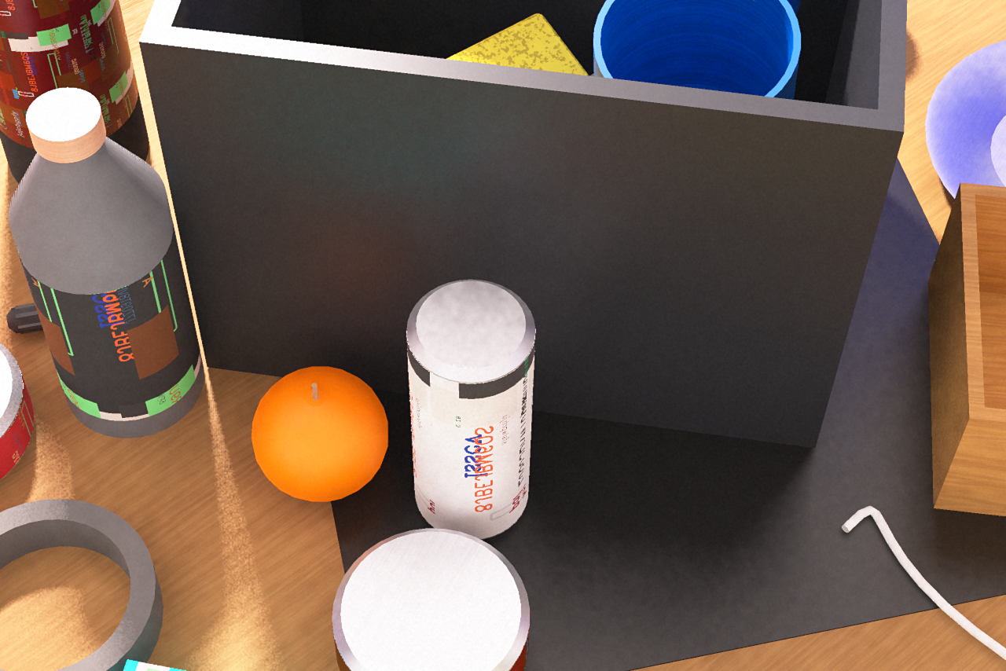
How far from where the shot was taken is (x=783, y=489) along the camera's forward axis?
834mm

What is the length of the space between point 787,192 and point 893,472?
0.194 m

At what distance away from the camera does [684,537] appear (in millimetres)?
817

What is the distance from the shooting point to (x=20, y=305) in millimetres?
880

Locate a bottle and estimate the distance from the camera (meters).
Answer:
(104,273), 0.749 meters

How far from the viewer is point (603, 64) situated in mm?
745

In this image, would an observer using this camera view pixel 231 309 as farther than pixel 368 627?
Yes

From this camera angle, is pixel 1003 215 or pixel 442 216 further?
pixel 1003 215

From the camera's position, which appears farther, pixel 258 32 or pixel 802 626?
pixel 258 32

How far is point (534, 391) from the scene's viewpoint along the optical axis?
0.846 meters

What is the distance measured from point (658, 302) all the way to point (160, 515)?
25.2 cm

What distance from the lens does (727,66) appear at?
82.4cm

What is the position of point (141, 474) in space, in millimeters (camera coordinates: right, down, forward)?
(-171, 66, 836)

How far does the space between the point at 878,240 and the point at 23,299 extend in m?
0.443

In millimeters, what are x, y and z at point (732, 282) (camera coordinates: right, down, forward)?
(99, -23, 758)

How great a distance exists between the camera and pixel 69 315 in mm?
772

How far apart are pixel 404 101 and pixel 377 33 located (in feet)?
0.813

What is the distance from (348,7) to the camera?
0.925 metres
